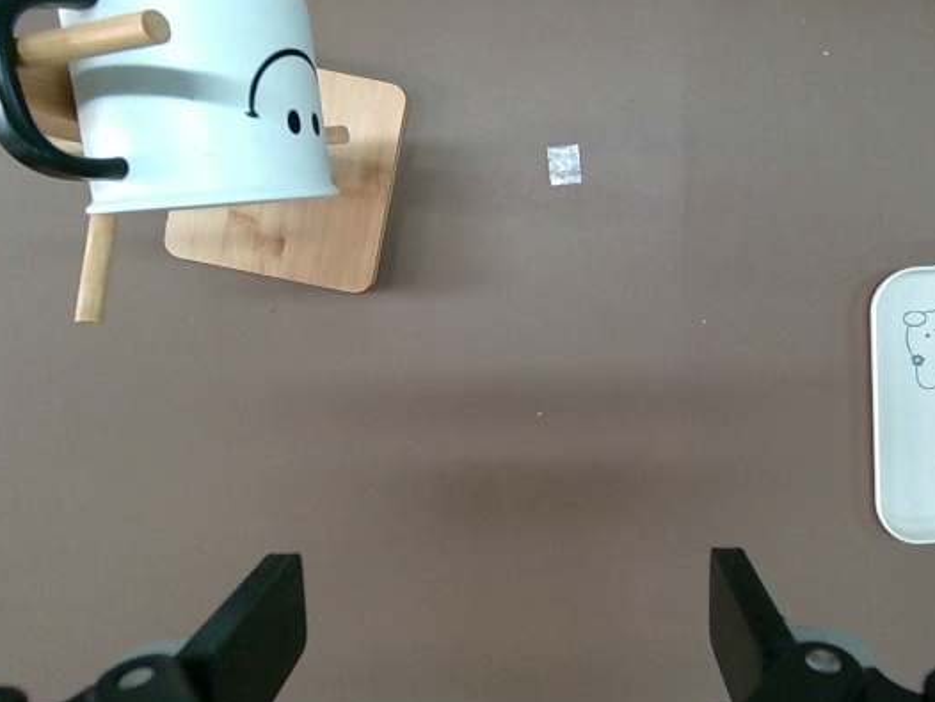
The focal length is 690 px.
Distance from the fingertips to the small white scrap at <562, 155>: 0.403 metres.
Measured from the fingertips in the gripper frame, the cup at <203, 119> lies 0.114 metres to the left, 0.121 metres up and 0.088 metres forward.
